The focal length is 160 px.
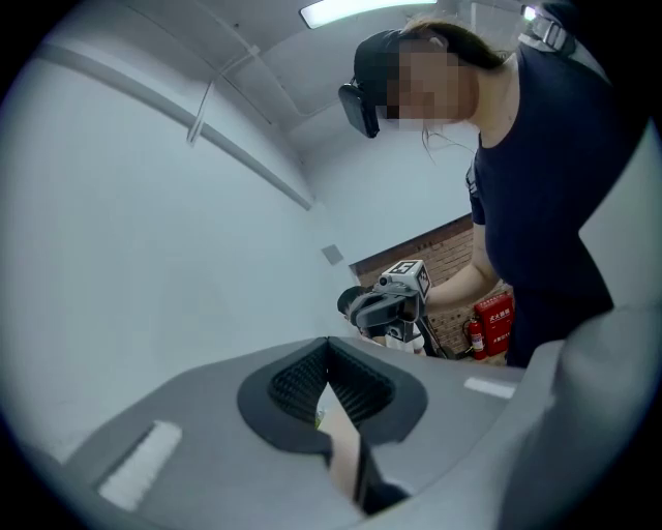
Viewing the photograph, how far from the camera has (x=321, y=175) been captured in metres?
1.888

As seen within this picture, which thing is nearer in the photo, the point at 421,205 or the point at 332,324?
the point at 332,324

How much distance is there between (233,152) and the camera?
2.455 ft

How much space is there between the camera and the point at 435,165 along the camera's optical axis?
1420 mm

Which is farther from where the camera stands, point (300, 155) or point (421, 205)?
point (300, 155)

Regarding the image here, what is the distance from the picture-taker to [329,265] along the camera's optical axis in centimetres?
160.3

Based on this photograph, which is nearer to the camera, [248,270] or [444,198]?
[248,270]

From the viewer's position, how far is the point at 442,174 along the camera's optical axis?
4.576ft

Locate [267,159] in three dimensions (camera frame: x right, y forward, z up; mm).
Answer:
(-481, 1042, 801)

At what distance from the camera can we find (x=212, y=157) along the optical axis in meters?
0.592

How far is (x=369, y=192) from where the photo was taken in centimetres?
165.8

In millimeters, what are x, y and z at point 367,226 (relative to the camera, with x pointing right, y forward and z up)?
(418, 1638, 395)

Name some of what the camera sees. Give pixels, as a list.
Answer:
- slab (342, 455)

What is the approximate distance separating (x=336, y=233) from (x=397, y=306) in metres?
1.531

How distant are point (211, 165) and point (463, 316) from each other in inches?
98.54

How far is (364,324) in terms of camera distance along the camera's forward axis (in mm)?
247

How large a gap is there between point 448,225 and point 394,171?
862 mm

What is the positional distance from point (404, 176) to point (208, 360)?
2.110 m
